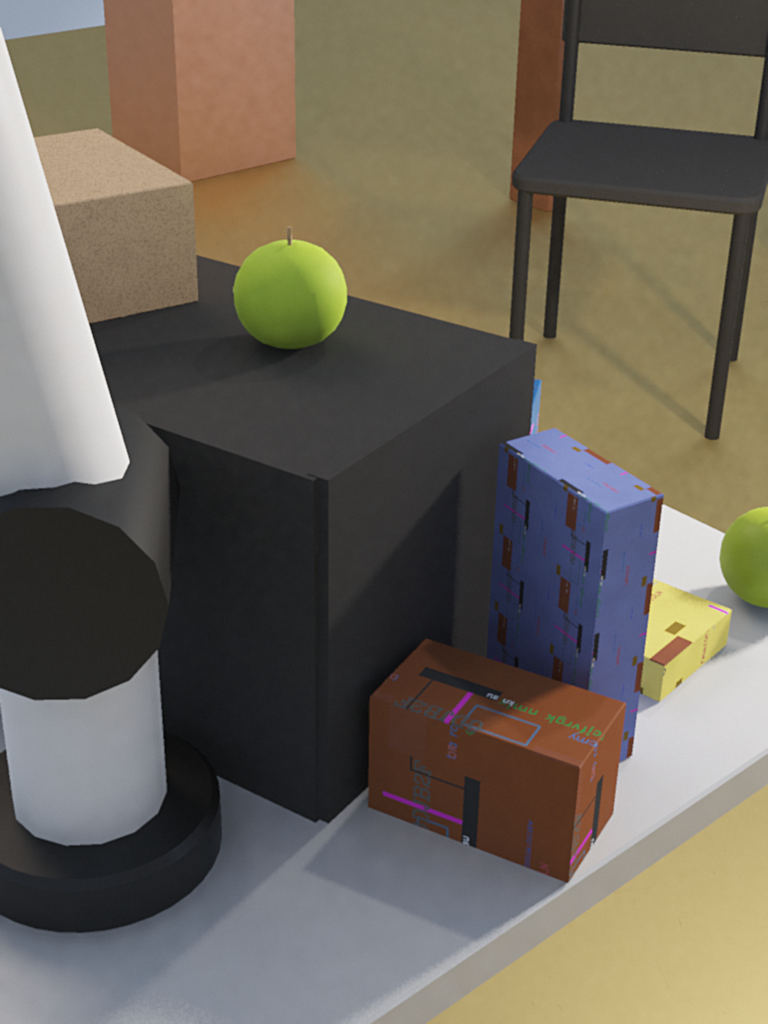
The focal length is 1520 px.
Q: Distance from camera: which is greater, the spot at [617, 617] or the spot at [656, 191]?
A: the spot at [656, 191]
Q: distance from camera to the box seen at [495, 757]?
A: 771 mm
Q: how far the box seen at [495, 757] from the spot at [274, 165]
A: 3710 mm
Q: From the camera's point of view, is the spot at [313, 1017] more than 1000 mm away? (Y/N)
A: N
